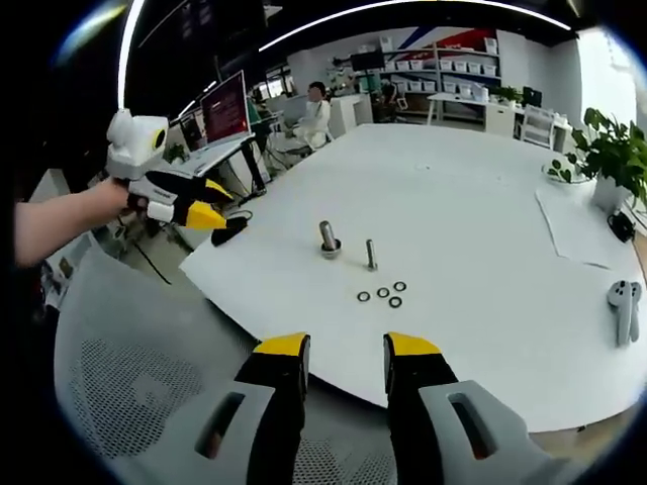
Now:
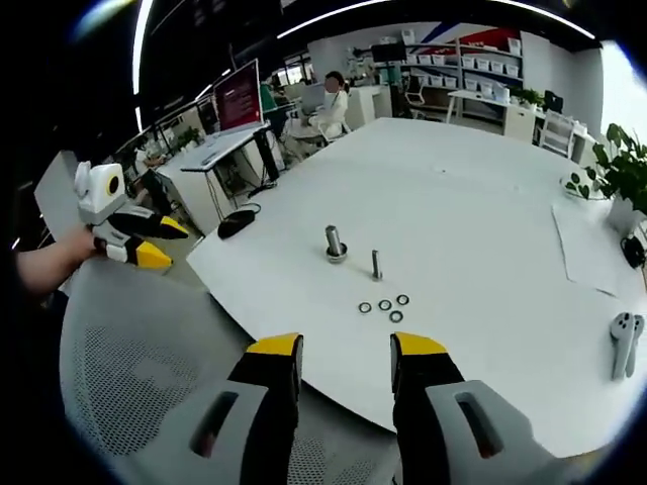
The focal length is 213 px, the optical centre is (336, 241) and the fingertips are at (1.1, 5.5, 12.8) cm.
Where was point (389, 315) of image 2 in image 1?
[388, 301]
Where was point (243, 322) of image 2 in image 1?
[243, 322]
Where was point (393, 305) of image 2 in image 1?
[391, 292]
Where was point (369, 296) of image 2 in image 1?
[366, 285]
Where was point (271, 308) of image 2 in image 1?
[270, 306]
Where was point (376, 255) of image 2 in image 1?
[370, 244]
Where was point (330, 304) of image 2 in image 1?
[328, 297]
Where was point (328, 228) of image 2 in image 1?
[321, 224]
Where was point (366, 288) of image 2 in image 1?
[362, 278]
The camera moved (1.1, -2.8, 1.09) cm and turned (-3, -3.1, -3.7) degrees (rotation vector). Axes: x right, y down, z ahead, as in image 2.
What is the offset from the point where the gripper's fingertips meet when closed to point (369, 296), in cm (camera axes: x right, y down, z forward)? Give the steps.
Match in image 1: (366, 285)
Lens distortion: small
With the camera's turn undone = (366, 285) rotated by (3, 3.1, 3.7) degrees = (375, 276)
Parallax in y = 276 − 296 = -20 px
Pixels from centre = 276 − 241 = 35 px
Depth = (focal length × move down − pixels from centre × move ahead) / parallax = (213 × (-2.8) − 35 × 1.09) / (-20) = (-596.4 − 38.15) / (-20) = -634.55 / (-20) = 31.7 cm
Right of the camera ≈ 5.1 cm
Down from the camera ≈ 8.5 cm
Offset = (right, down, depth) − fingertips = (5.1, 8.5, 31.7) − (1.1, 5.5, 12.8) = (4.0, 3.0, 18.9) cm
Between the fingers? no
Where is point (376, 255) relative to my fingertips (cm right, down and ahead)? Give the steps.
Match in image 1: (370, 244)
Lens distortion: small
With the camera's turn undone = (370, 244) rotated by (3, 3.1, 3.7) degrees = (382, 235)
Parallax in y = 235 − 255 = -20 px
Pixels from centre = 235 − 241 = -6 px
Depth = (focal length × move down − pixels from centre × move ahead) / parallax = (213 × (-2.8) − (-6) × 1.09) / (-20) = (-596.4 − (-6.54)) / (-20) = -589.86 / (-20) = 29.5 cm
Right of the camera ≈ 5.7 cm
Down from the camera ≈ 1.9 cm
Offset = (right, down, depth) − fingertips = (5.7, 1.9, 29.5) − (1.1, 5.5, 12.8) = (4.6, -3.6, 16.7) cm
Between the fingers? no
